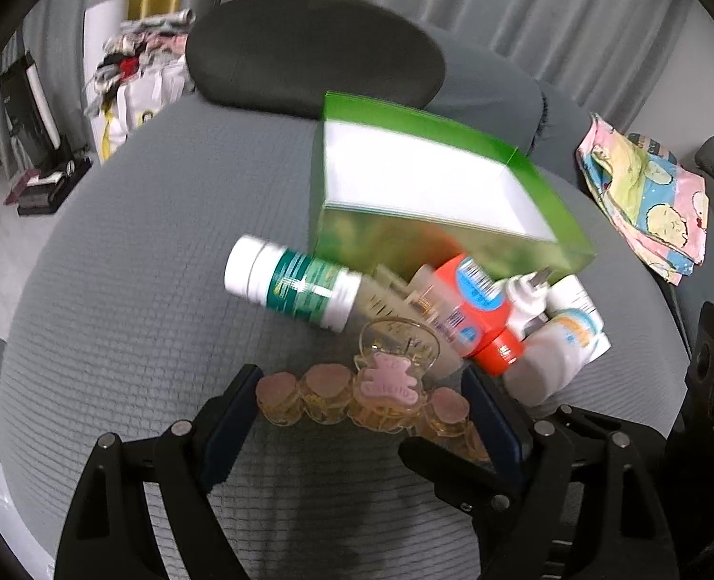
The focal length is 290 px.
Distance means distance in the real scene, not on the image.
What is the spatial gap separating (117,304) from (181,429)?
0.135 metres

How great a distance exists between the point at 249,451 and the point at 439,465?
0.093 meters

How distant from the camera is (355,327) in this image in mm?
182

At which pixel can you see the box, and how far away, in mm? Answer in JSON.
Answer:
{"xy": [438, 188], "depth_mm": 310}

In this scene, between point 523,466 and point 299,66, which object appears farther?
point 299,66

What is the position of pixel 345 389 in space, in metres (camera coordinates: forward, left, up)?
(0.112, 0.005, -0.040)

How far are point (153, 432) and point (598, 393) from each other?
0.358 m

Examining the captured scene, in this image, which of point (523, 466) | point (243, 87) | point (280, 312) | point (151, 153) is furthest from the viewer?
point (243, 87)

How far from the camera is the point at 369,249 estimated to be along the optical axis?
182 mm

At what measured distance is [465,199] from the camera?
31.2cm

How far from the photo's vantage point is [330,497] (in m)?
0.121

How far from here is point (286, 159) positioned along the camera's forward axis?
10.93 inches

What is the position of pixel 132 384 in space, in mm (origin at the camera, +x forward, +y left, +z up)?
(124, 128, -53)

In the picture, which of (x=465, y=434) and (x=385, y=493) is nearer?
(x=465, y=434)

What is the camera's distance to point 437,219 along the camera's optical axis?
0.167 meters

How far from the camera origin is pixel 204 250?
7.42 inches

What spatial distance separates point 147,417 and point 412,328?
0.499ft

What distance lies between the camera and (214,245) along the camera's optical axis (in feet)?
0.636
